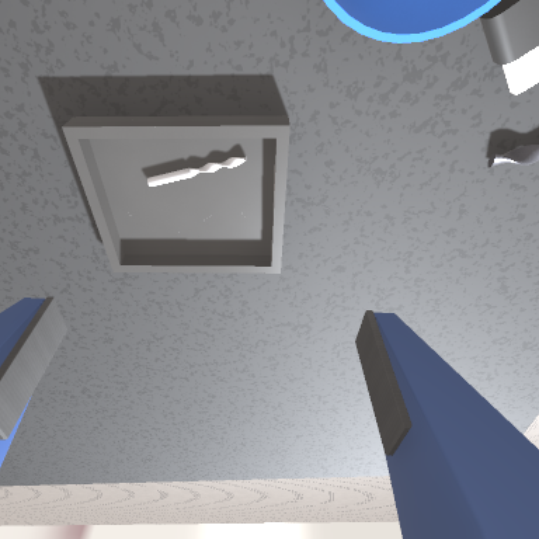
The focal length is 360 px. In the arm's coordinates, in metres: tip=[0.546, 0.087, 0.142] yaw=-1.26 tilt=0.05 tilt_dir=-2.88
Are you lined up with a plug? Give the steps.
Plug: at (525, 40)
Going straight down, the gripper lands at: (234, 148)
Offset right in the image ~ 0.125 m
Offset up in the image ~ 0.060 m
Image right, in the arm's axes = (cos(yaw), sin(yaw)) = (cos(-1.26), sin(-1.26)) = (0.306, -0.952)
Image up, in the arm's axes = (-sin(yaw), cos(yaw)) = (0.952, 0.306)
Move = offset right * image right + offset up * image up = 0.125 * (0.306, -0.952) + 0.060 * (0.952, 0.306) = (0.095, -0.101) m
Goal = tip + move = (0.546, 0.087) + (0.095, -0.101) = (0.641, -0.014) m
Length of the move = sqrt(0.095**2 + (-0.101)**2) = 0.139 m
Lined up (within 0.02 m)? 0.139 >= 0.02, so no
